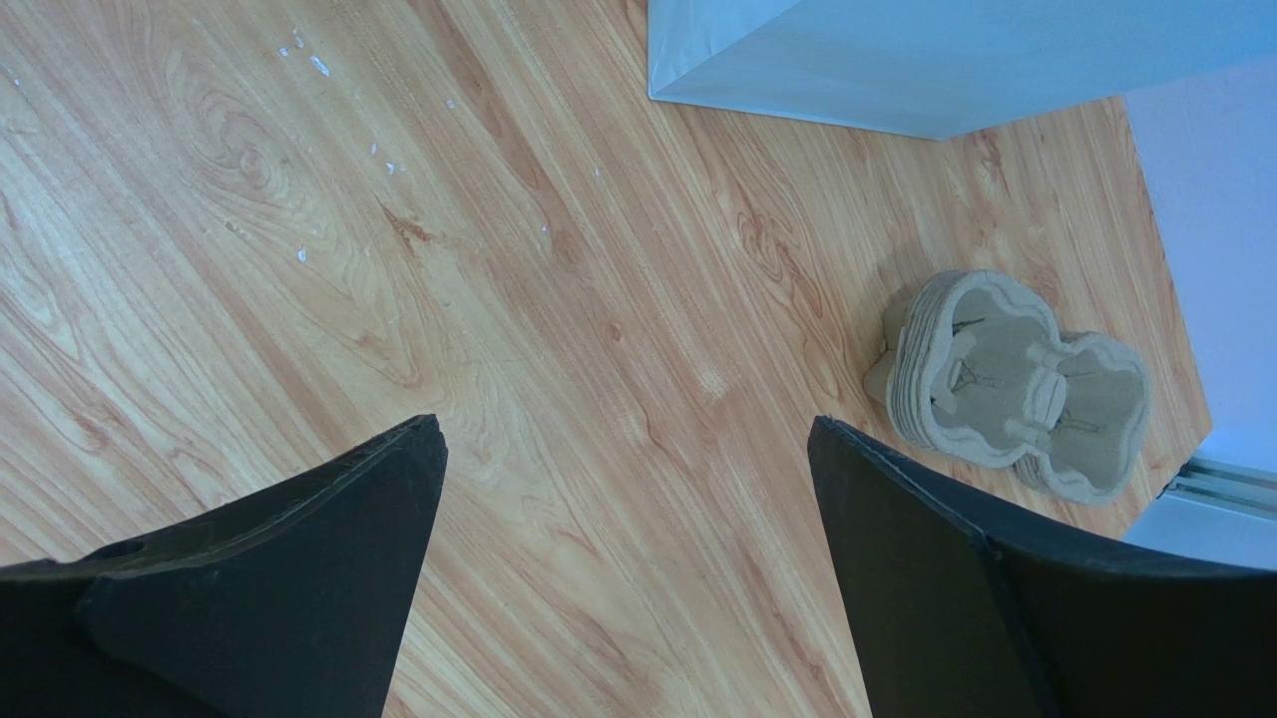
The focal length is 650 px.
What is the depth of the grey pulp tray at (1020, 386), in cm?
38.4
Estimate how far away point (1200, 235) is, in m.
0.499
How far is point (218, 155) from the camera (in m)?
0.256
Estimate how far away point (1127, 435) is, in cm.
42.5
